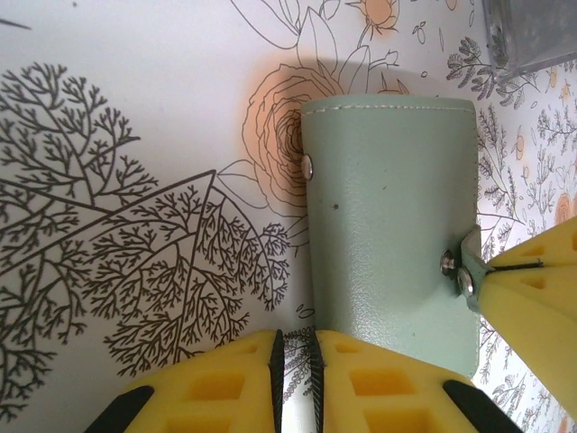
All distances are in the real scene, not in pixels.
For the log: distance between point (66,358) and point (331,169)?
67mm

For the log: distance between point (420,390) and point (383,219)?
43mm

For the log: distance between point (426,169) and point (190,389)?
81mm

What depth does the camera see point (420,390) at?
62mm

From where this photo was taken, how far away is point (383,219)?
92mm

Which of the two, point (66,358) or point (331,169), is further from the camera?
Point (331,169)

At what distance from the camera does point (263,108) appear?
88mm

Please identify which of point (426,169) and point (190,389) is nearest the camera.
Point (190,389)

